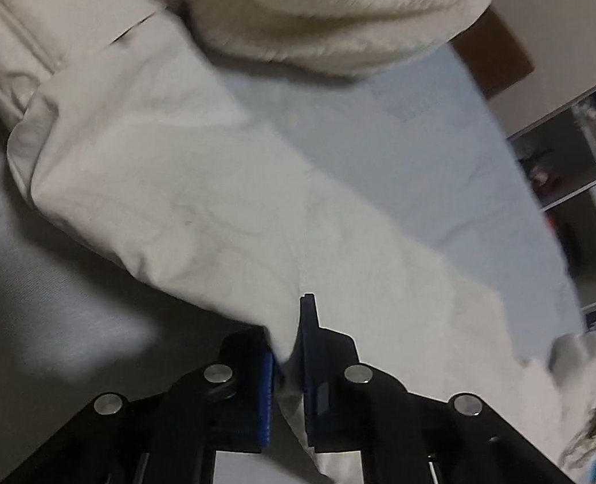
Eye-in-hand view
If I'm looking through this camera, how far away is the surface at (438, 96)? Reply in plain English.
Somewhere near 62 cm.
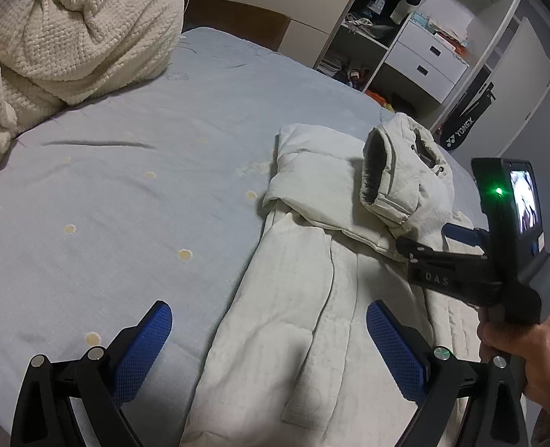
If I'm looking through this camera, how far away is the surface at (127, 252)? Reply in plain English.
Somewhere near 19 cm.
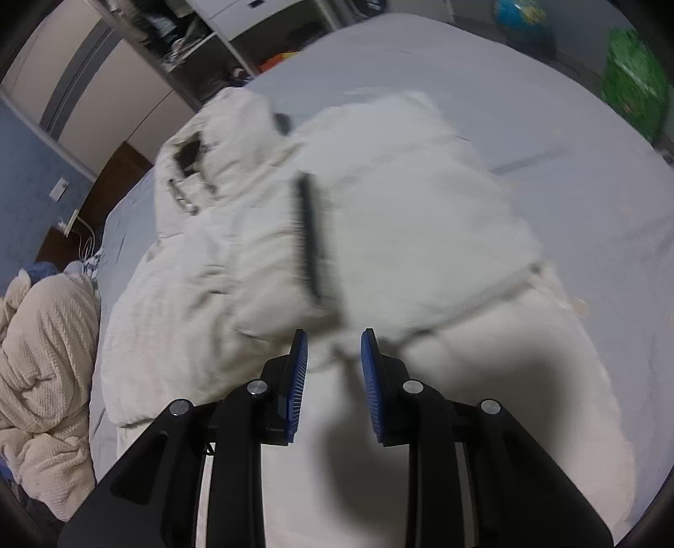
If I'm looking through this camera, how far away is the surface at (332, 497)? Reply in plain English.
Somewhere near 12 cm.
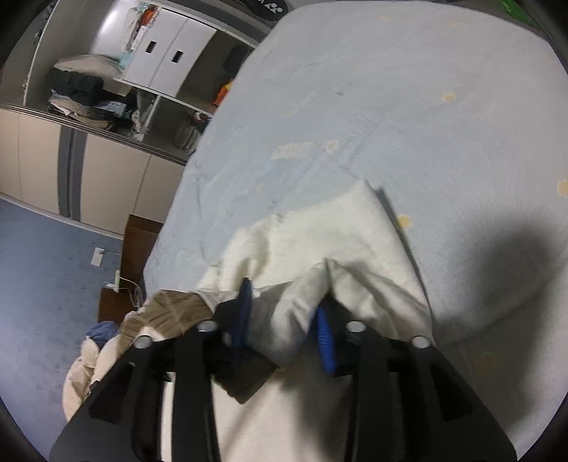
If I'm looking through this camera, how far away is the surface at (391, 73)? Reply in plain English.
Somewhere near 17 cm.
